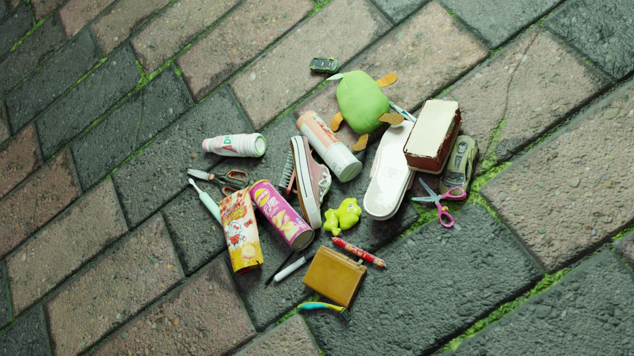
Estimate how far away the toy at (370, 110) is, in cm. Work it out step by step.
Edges: (360, 70), (360, 151)
Physical size across the view ≈ 21.0 cm
Size in pixels = 151 − 70 = 81 px
Focal length ≈ 450 px
Depth = focal length × physical size ÷ size in pixels = 450 × 21.0 ÷ 81 = 116.7 cm
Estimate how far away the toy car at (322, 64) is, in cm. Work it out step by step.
Edges: (309, 64), (339, 66)
Physical size across the view ≈ 8.6 cm
Size in pixels = √((339 − 309)² + (66 − 64)²) = 30 px
Depth = focal length × physical size ÷ size in pixels = 450 × 8.6 ÷ 30 = 129.0 cm
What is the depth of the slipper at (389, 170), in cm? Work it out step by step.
Edges: (407, 120), (377, 220)
Physical size across the view ≈ 25.3 cm
Size in pixels = √((407 − 377)² + (220 − 120)²) = 104 px
Depth = focal length × physical size ÷ size in pixels = 450 × 25.3 ÷ 104 = 109.5 cm
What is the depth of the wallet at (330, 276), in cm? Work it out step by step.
Edges: (310, 264), (358, 288)
Physical size across the view ≈ 12.7 cm
Size in pixels = √((358 − 310)² + (288 − 264)²) = 54 px
Depth = focal length × physical size ÷ size in pixels = 450 × 12.7 ÷ 54 = 105.8 cm
